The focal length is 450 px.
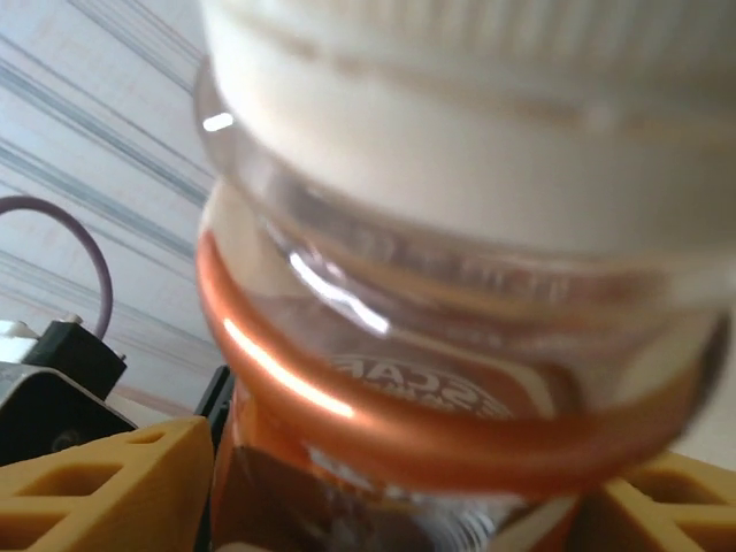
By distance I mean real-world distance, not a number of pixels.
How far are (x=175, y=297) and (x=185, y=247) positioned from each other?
0.240ft

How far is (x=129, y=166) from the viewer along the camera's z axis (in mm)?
562

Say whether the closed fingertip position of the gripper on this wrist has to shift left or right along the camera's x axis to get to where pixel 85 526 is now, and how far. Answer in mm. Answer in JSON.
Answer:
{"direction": "left", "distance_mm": 35}

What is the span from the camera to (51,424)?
103 millimetres

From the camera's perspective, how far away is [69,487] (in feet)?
0.226

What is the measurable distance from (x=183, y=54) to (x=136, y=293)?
314 mm

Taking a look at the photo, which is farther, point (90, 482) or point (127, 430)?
point (127, 430)

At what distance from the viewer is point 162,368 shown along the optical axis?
0.657m

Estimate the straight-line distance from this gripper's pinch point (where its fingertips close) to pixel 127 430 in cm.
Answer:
8.7

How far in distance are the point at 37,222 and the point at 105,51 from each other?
0.708 ft

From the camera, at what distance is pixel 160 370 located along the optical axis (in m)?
0.657

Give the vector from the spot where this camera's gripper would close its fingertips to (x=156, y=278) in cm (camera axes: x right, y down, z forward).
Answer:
(-28.6, -2.6, 52.3)

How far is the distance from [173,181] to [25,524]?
590 millimetres

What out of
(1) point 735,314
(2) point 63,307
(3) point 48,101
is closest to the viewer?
(1) point 735,314

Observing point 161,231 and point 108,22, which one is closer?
point 108,22

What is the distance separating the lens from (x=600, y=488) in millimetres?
64

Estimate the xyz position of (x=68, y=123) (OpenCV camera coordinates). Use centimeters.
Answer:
(-34.4, -17.3, 52.0)

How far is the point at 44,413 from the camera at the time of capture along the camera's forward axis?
102 millimetres

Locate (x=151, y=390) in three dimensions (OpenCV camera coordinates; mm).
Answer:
(-314, 172, 660)

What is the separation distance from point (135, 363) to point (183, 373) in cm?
6.9

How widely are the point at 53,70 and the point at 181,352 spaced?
38.6 centimetres

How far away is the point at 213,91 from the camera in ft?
1.899

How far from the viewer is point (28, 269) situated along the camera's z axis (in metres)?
0.544

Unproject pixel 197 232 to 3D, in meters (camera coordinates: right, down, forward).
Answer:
(-0.231, -0.055, 0.622)

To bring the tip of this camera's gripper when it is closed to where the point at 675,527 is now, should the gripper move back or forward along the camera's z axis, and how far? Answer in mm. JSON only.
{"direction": "back", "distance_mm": 37}

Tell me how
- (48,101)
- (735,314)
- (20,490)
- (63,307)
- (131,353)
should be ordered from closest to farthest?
(20,490) < (735,314) < (48,101) < (63,307) < (131,353)
